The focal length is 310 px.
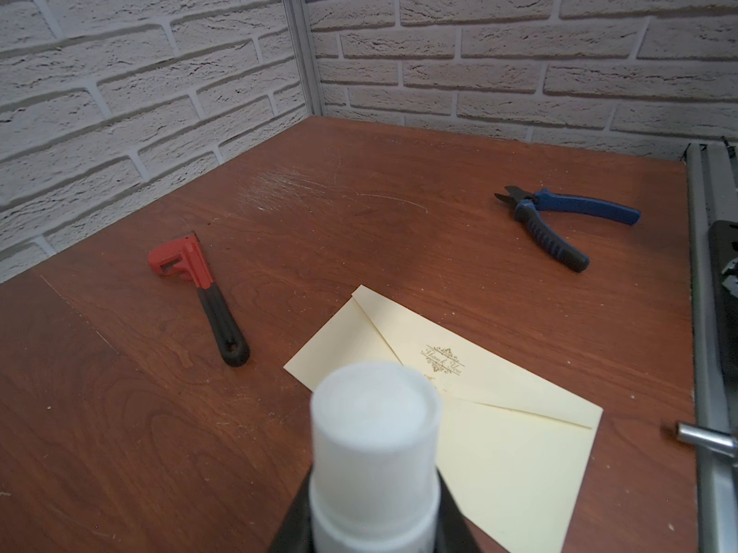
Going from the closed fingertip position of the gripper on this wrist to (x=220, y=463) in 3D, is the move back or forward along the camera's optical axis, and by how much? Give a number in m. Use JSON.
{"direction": "forward", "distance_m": 0.131}

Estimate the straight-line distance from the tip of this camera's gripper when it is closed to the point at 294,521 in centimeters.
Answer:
3.5

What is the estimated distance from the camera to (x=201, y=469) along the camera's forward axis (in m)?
0.22

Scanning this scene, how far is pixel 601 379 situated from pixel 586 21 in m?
0.49

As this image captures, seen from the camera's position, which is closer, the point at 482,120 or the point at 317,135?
the point at 482,120

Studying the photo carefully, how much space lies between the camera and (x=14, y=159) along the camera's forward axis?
0.43 m

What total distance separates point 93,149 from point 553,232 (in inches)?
25.69

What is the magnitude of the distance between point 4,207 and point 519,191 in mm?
685

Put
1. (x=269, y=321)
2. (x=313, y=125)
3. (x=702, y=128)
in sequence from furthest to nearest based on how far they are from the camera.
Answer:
(x=313, y=125) > (x=702, y=128) > (x=269, y=321)

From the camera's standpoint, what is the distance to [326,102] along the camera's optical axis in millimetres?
796

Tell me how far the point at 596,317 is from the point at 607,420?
94mm

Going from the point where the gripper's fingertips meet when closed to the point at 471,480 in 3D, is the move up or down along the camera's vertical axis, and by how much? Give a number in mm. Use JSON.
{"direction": "down", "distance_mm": 69}

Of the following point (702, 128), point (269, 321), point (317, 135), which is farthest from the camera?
point (317, 135)

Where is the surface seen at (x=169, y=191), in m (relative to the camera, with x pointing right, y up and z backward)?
(-0.370, 0.146, -0.589)

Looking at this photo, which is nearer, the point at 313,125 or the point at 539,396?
the point at 539,396

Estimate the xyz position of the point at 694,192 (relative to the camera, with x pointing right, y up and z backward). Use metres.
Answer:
(0.408, 0.098, -0.386)

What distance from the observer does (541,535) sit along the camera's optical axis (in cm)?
17.3

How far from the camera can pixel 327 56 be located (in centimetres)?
72.1

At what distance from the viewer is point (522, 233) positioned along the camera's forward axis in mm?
366

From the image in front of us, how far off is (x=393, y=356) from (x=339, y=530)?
210 mm

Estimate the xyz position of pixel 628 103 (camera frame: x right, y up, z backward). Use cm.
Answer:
(39.8, 24.6, -47.9)

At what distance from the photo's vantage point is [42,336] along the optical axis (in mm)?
339

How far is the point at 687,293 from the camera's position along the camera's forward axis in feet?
0.93

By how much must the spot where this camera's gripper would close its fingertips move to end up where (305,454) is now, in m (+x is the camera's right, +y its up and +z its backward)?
(-0.046, -0.065, -0.128)

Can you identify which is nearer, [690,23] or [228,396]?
[228,396]

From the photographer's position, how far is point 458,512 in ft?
0.21

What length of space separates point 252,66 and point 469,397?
0.72 m
